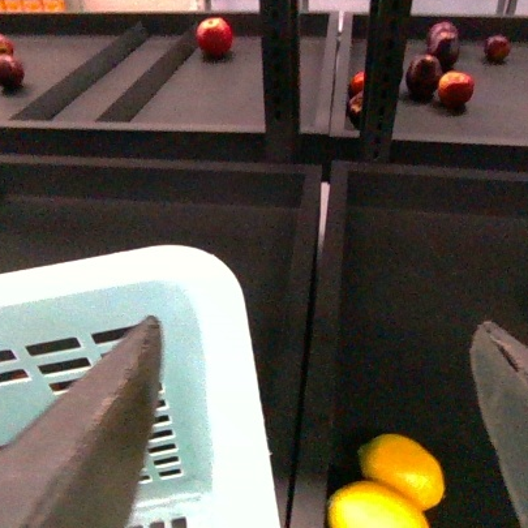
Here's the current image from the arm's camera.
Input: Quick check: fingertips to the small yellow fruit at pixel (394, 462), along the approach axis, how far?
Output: 225 millimetres.
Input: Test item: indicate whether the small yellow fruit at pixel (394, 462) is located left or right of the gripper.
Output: Right.
